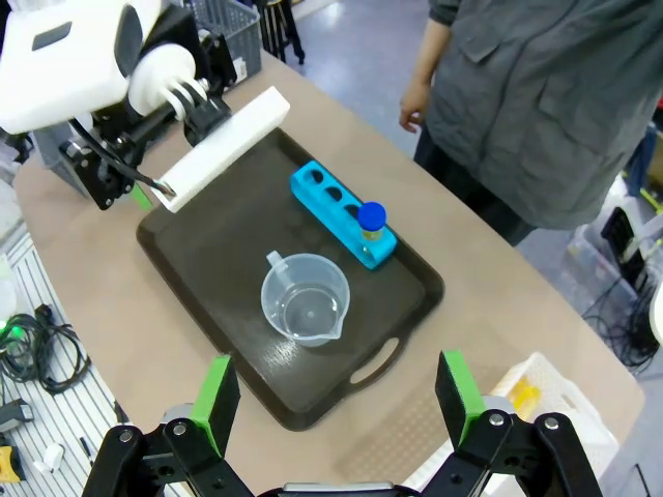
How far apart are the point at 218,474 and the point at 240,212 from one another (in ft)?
1.667

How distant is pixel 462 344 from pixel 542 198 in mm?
271

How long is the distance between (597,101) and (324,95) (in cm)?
46.1

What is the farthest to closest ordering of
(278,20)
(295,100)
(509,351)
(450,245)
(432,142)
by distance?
(278,20) > (432,142) > (295,100) > (450,245) > (509,351)

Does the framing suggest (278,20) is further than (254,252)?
Yes

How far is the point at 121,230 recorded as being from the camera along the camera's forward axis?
0.558m

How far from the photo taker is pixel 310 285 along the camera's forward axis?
0.492 m

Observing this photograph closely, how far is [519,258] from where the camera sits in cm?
53.6

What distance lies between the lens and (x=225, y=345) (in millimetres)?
477

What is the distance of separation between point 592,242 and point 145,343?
1.683m

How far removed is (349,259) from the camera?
0.533 m

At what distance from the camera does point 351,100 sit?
178.6 centimetres

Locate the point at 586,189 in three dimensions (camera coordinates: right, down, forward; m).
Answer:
(0.399, -0.104, 0.490)

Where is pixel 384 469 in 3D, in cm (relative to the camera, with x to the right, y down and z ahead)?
(6.9, 28.1, 43.7)

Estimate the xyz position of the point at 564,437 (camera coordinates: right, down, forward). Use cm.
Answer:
(6.2, 4.9, 7.9)

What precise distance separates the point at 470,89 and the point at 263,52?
430 mm

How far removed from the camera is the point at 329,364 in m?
0.484

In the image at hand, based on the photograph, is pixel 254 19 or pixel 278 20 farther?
pixel 278 20

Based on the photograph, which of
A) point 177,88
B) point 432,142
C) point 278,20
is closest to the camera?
point 177,88

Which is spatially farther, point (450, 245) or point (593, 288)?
point (593, 288)

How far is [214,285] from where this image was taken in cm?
52.1

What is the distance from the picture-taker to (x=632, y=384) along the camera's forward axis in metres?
0.457

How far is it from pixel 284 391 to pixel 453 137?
50.4 centimetres
